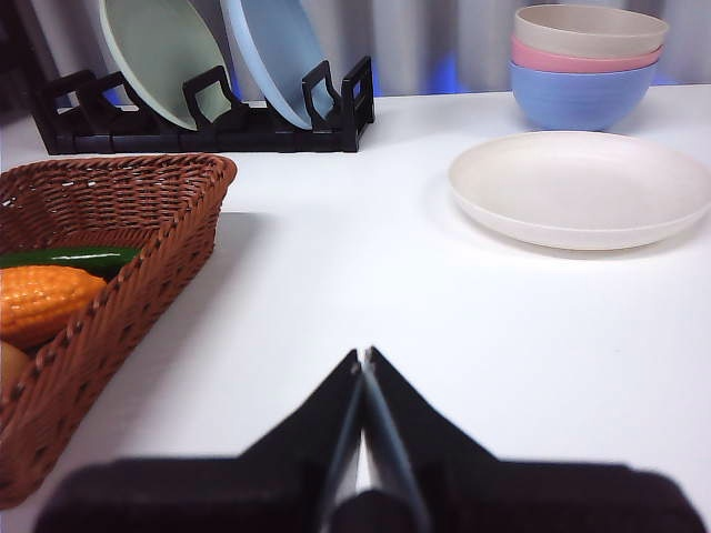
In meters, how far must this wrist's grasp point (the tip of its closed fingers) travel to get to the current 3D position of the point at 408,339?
0.172

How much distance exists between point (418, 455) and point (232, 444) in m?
0.195

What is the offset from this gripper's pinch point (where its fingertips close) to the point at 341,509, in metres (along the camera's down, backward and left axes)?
(0.020, 0.040, 0.004)

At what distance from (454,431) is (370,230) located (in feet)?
1.111

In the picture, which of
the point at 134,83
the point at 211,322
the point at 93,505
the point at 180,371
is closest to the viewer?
the point at 93,505

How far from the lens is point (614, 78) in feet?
1.592

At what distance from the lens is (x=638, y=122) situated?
0.585 meters

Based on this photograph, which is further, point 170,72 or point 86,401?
point 170,72

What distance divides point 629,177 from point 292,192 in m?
0.311

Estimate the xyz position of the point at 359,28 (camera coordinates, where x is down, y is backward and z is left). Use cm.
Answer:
(-35.6, -75.4, 0.7)

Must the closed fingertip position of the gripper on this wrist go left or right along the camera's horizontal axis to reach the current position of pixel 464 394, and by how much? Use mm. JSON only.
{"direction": "right", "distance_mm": 53}

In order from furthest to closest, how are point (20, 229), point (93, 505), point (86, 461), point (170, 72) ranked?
point (170, 72) → point (20, 229) → point (86, 461) → point (93, 505)

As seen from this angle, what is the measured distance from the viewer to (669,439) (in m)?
0.232

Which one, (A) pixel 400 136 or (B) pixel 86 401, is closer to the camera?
(B) pixel 86 401

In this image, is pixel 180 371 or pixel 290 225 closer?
pixel 180 371

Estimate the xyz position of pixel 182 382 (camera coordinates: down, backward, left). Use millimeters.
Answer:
(67, -288, 104)

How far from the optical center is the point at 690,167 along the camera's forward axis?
41.5cm

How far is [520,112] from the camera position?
25.80 inches

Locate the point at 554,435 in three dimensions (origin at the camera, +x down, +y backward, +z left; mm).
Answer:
(81, -238, -90)

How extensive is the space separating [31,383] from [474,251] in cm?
28.7

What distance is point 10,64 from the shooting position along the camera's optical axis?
79.4 centimetres

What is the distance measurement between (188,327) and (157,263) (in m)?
0.063

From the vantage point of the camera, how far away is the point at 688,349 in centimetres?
27.8

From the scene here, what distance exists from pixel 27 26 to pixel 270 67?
0.559 m

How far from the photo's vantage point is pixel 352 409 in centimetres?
10.1

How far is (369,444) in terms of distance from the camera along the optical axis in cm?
11.6

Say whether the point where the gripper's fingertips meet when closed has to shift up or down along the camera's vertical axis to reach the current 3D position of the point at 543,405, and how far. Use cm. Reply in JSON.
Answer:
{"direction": "down", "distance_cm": 4.5}
